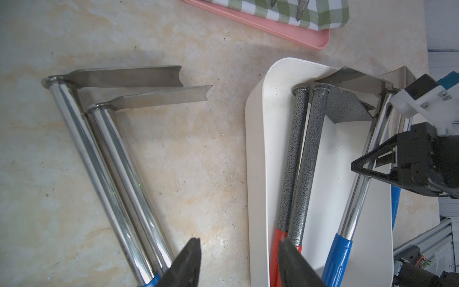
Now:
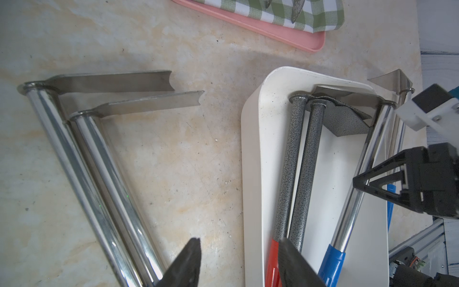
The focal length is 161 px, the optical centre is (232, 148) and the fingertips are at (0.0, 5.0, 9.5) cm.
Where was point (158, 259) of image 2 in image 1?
[166, 246]
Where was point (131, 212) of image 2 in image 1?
[142, 200]
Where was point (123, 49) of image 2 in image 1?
[135, 46]
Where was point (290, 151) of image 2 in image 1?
[294, 142]
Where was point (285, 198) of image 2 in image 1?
[288, 188]
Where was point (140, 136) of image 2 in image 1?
[151, 129]
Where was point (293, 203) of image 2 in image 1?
[295, 193]
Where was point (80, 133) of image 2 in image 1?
[96, 124]
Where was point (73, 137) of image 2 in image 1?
[90, 128]
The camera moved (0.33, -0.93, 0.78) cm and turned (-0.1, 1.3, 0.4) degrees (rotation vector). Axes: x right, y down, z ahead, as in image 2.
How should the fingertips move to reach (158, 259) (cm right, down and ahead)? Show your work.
Match in image 1: (166, 246)
Lens distortion: small
Corrected for the turn = (166, 246) rotated by (0.1, -1.3, -0.4) degrees = (162, 247)
Shift in y = 247 - 259 = -12 px
Pixels from centre = 247 - 148 = 99 px
Depth = (focal length × move down - pixels from centre × move ahead) / shift = (161 × (-0.93) - 99 × 0.78) / (-12) = (-149.73 - 77.22) / (-12) = -226.95 / (-12) = 18.9 cm
Right of the camera ≈ -8.8 cm
Down from the camera ≈ 12.3 cm
Offset = (right, down, depth) - fingertips = (-8.8, 12.3, 18.9) - (0.0, 5.0, 9.5) = (-8.8, 7.3, 9.4) cm
Between the fingers? no
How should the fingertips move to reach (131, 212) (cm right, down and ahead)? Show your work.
Match in image 1: (142, 200)
Lens distortion: small
Corrected for the turn = (142, 200) rotated by (0.1, -1.3, -0.4) degrees = (138, 201)
Shift in y = 201 - 212 = -11 px
Pixels from centre = 201 - 148 = 53 px
Depth = (focal length × move down - pixels from centre × move ahead) / shift = (161 × (-0.93) - 53 × 0.78) / (-11) = (-149.73 - 41.34) / (-11) = -191.07 / (-11) = 17.4 cm
Right of the camera ≈ -11.1 cm
Down from the camera ≈ 6.5 cm
Offset = (right, down, depth) - fingertips = (-11.1, 6.5, 17.4) - (0.0, 5.0, 9.5) = (-11.1, 1.5, 7.9) cm
Between the fingers? no
